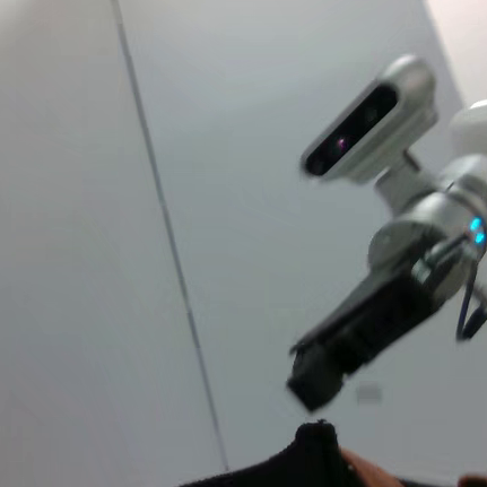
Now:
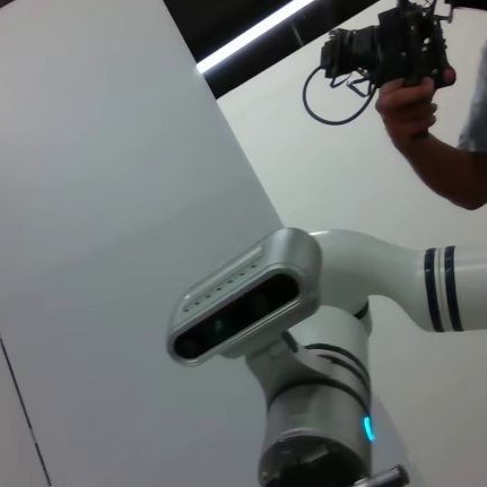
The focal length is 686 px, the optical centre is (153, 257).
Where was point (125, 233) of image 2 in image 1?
[288, 86]
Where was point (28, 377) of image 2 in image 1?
[180, 219]
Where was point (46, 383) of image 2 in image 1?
[196, 226]
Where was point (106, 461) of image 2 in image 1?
[243, 302]
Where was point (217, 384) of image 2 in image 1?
[360, 243]
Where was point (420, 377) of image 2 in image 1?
out of view
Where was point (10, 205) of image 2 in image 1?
[178, 52]
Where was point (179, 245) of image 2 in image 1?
[341, 102]
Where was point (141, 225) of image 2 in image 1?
[305, 79]
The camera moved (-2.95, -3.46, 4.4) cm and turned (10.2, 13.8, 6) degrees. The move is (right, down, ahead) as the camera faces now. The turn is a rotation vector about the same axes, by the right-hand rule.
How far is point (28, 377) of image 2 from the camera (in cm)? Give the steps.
Same point in image 1: (180, 219)
Lens distortion: small
Corrected for the turn = (180, 219) rotated by (-10.2, -13.8, -6) degrees = (15, 349)
Disparity in y = 349 - 377 = -28 px
Pixels from centre = 349 - 257 = 92 px
Depth = (focal length · move down - pixels from centre · move ahead) / disparity = (686 · (-3.46) - 92 · 4.4) / (-28) = (-2373.56 - 404.8) / (-28) = -2778.36 / (-28) = 99.2 cm
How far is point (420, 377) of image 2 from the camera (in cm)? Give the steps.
Same point in image 1: out of view, so can't triangulate
Depth ≈ 171.0 cm
